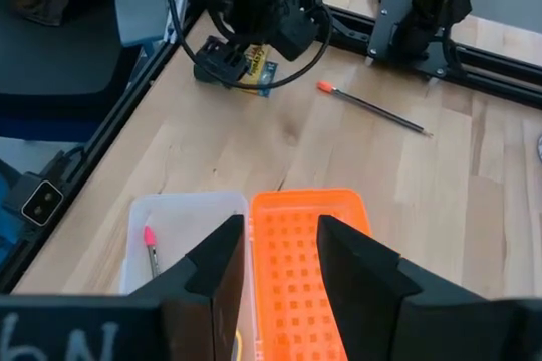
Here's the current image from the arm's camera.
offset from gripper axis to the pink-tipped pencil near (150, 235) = Left 5 inches, then down 5 inches
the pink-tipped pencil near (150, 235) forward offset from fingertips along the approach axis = 9 inches
